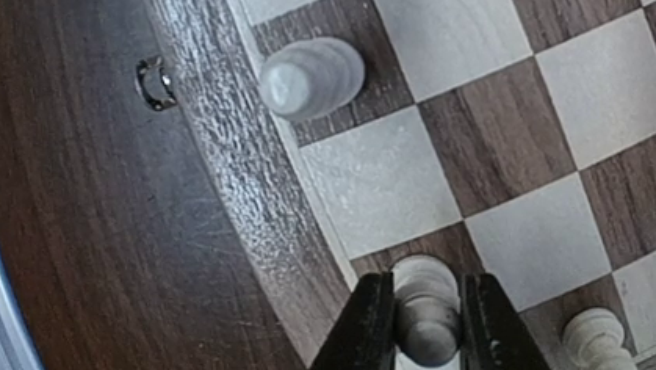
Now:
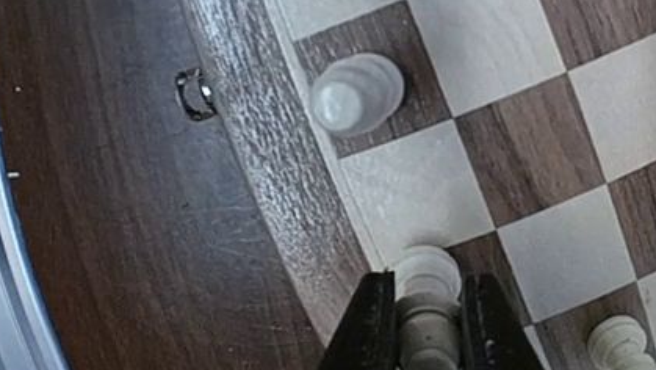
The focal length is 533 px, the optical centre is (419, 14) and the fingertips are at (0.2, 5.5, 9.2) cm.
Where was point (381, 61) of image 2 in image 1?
[339, 45]
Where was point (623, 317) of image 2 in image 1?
[599, 310]
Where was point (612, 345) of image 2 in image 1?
[588, 339]
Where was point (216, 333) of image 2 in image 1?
[186, 329]
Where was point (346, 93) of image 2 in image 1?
[294, 74]
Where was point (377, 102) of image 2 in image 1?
[329, 85]
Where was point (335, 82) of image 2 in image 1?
[284, 63]
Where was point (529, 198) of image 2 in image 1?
[497, 186]
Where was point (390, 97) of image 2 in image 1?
[347, 82]
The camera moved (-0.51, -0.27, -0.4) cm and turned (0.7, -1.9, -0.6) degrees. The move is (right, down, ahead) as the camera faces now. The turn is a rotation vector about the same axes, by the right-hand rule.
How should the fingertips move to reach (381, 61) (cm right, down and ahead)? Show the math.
Match in image 1: (339, 45)
Lens distortion: small
With the camera's turn undone = (339, 45) rotated by (-0.7, 1.9, 0.6) degrees = (357, 51)
Shift in x = 357 − 381 = -24 px
Pixels from centre = 357 − 419 = -62 px
Depth = (focal length × move right − pixels from centre × move ahead) / shift = (533 × (-0.51) − (-62) × (-0.4)) / (-24) = (-271.83 − 24.8) / (-24) = -296.63 / (-24) = 12.4 cm
Right of the camera = (x − centre x) × depth / focal length = (381 − 419) × 12.4 / 533 = -0.9 cm
Down from the camera = (y − centre y) × depth / focal length = (61 − 14) × 12.4 / 533 = 1.1 cm
From the fingertips = (right, down, depth) − fingertips = (-0.9, 1.1, 12.4) − (0.2, 5.5, 9.2) = (-1.1, -4.4, 3.2) cm
Is that point where the fingertips would close? no
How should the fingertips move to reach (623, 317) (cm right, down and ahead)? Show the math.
Match in image 1: (599, 310)
Lens distortion: too large to triangulate
Estimated depth ≈ 11.9 cm
Right of the camera ≈ 5.4 cm
Down from the camera ≈ 8.1 cm
From the fingertips = (right, down, depth) − fingertips = (5.4, 8.1, 11.9) − (0.2, 5.5, 9.2) = (5.2, 2.6, 2.7) cm
Is that point where the fingertips would close? no
